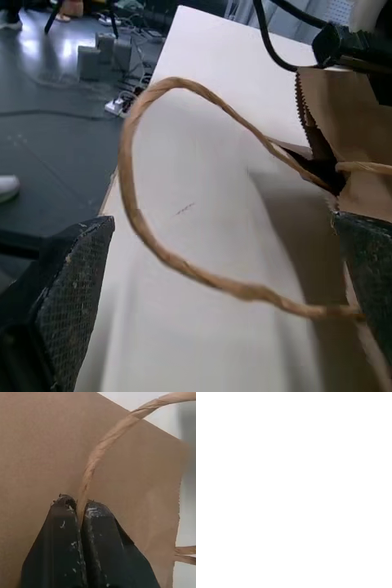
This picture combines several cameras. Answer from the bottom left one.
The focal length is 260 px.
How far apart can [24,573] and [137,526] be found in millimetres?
72

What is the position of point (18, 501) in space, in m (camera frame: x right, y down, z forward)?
(-0.032, 0.005, 0.100)

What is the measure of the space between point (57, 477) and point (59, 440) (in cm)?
2.0

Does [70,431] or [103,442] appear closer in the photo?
[103,442]

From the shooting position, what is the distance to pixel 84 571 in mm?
62

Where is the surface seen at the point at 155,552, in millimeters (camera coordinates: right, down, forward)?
(25, 28, 123)

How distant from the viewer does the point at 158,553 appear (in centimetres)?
12.4

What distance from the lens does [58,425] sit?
0.12 metres

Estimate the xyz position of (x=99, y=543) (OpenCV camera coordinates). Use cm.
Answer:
(0.0, 1.4, 6.8)

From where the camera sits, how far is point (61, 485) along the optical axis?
0.10 m

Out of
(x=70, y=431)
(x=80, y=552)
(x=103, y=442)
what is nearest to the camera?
(x=80, y=552)

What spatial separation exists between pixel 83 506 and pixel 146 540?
0.160 ft

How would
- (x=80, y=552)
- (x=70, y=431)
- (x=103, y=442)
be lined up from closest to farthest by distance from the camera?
(x=80, y=552)
(x=103, y=442)
(x=70, y=431)

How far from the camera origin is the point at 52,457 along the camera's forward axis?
0.11 m

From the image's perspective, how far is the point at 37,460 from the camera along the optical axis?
104mm

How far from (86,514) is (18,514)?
0.03m

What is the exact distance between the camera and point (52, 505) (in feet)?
0.27

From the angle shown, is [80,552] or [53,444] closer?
[80,552]

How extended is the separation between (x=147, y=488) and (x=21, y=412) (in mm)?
72

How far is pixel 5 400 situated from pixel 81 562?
0.300 feet

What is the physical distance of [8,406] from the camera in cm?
11.8

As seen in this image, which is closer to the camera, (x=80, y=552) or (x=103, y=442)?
(x=80, y=552)

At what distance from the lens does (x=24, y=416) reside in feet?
0.39
